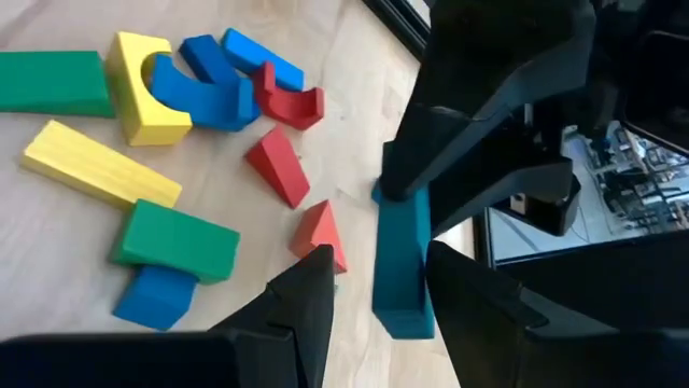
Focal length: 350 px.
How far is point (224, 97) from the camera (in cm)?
24.5
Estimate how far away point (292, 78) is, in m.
0.312
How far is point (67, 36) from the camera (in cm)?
20.6
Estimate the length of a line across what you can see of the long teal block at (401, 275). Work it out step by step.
Actual span ≈ 4.5 cm
Opposite edges: (398, 202), (404, 338)
Span in pixels = √((404 − 398)² + (338 − 202)²) = 136 px
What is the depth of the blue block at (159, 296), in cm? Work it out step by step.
Actual span ≈ 3.1 cm
Opposite edges: (129, 287), (188, 306)
Span in pixels = √((188 − 129)² + (306 − 287)²) = 62 px
Depth = focal length × actual span / span in pixels = 350 × 3.1 / 62 = 17.5 cm
